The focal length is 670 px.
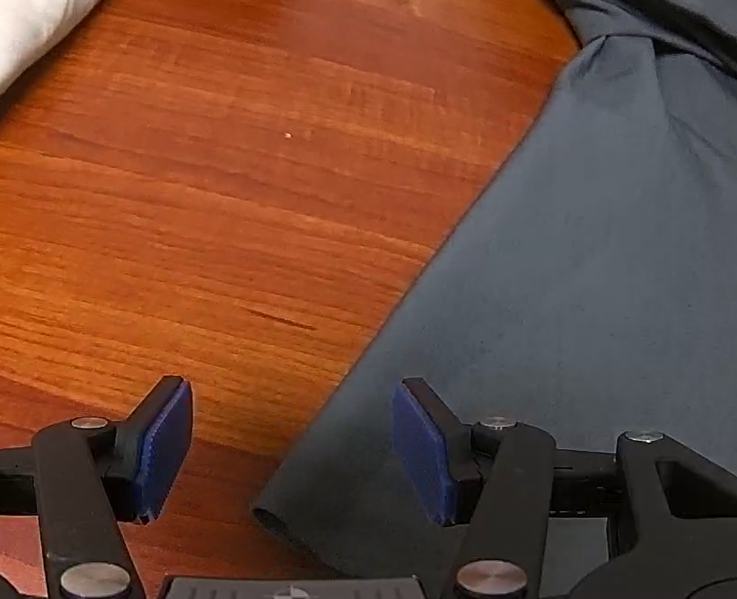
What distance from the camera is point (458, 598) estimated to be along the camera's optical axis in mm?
66

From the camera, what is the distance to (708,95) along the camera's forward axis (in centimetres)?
37.4

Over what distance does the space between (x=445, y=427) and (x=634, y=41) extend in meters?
0.327

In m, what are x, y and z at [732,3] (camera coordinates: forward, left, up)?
(0.378, -0.252, 0.190)

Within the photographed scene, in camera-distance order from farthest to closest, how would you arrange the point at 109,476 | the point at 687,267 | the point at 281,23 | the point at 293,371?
the point at 281,23
the point at 687,267
the point at 293,371
the point at 109,476

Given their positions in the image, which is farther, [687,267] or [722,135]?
[722,135]

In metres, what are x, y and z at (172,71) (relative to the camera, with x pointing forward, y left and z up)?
(0.301, 0.092, 0.108)

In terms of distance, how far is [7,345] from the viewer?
0.708 feet

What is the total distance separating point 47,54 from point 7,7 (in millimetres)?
39

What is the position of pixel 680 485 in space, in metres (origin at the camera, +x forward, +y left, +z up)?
(0.090, -0.047, -0.028)

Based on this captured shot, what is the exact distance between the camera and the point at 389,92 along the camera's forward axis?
324 mm

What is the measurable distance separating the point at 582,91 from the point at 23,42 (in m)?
0.274

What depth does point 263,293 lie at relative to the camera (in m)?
0.251

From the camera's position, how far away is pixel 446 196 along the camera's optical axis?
0.297 meters

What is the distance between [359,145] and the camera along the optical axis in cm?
30.1

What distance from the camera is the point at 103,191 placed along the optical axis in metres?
0.257

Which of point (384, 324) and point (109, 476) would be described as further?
point (384, 324)

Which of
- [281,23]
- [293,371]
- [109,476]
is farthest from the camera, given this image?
[281,23]

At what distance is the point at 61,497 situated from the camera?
0.258 feet

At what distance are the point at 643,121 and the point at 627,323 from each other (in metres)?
0.117

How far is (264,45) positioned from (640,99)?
0.199m

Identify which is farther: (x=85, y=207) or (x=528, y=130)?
(x=528, y=130)

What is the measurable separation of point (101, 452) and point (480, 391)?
0.534 feet
